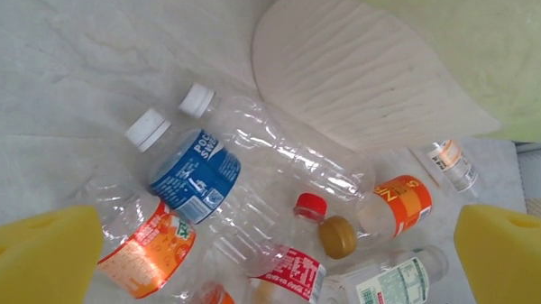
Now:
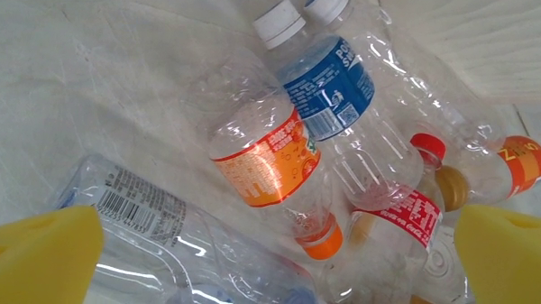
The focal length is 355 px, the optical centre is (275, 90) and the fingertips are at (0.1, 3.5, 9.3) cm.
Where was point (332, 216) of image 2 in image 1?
[221, 288]
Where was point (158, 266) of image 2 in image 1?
out of view
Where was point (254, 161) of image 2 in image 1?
[126, 259]
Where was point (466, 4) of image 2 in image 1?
[309, 82]
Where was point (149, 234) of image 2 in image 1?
out of view
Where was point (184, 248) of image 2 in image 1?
out of view
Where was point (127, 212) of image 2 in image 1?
out of view
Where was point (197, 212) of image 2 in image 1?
out of view
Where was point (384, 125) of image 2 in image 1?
[254, 198]
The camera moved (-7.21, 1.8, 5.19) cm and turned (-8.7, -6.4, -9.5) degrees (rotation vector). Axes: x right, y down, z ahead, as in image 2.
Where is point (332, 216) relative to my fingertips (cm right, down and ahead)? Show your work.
In image 1: (221, 288)
Lens distortion: small
With the camera's turn undone = (221, 288) rotated by (8.7, 6.4, 9.5) degrees = (238, 213)
Parallax in x = 238 − 332 = -94 px
Pixels from centre = 238 − 275 = -37 px
Depth = (focal length × move right − pixels from centre × move ahead) / parallax = (355 × (-7.21) − (-37) × 5.19) / (-94) = (-2559.55 − (-192.03)) / (-94) = -2367.52 / (-94) = 25.2 cm
Right of the camera = (x − centre x) × depth / focal length = (332 − 275) × 25.2 / 355 = 4.0 cm
Down from the camera = (y − centre y) × depth / focal length = (216 − 90) × 25.2 / 355 = 8.9 cm
From the fingertips = (right, down, depth) − fingertips = (4.0, 8.9, 25.2) − (0.1, 3.5, 9.3) = (3.9, 5.4, 15.9) cm
Would closing now pinch that exact spot? no
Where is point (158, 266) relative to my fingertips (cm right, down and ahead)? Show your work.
In image 1: out of view, so can't triangulate
Depth ≈ 16.1 cm
Right of the camera ≈ -5.4 cm
Down from the camera ≈ 8.1 cm
From the fingertips = (right, down, depth) − fingertips = (-5.4, 8.1, 16.1) − (0.1, 3.5, 9.3) = (-5.5, 4.6, 6.8) cm
Would closing now pinch that exact spot? no
